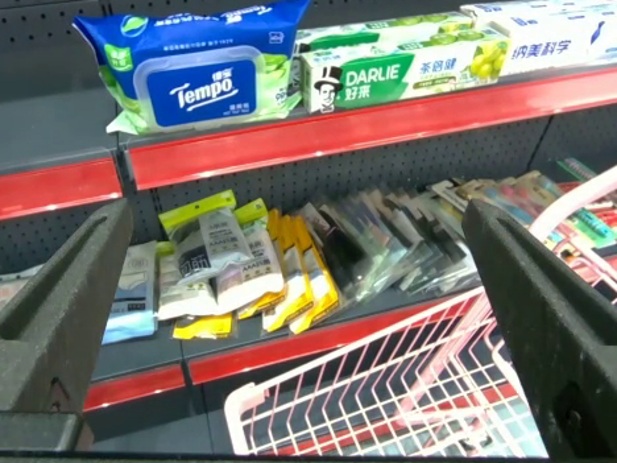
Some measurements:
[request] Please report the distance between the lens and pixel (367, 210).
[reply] 35.0 inches
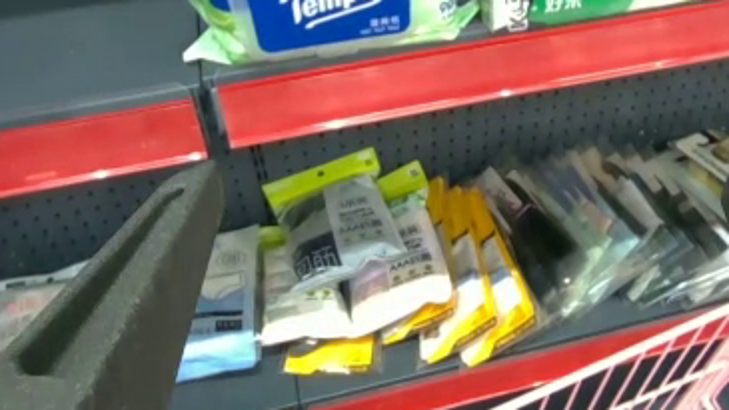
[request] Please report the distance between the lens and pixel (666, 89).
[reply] 35.6 inches
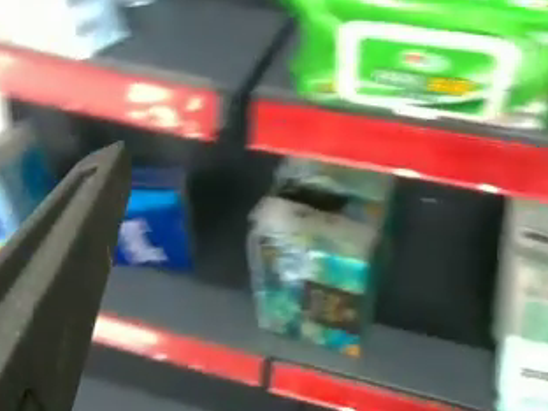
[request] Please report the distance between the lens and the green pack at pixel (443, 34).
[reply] 15.1 inches
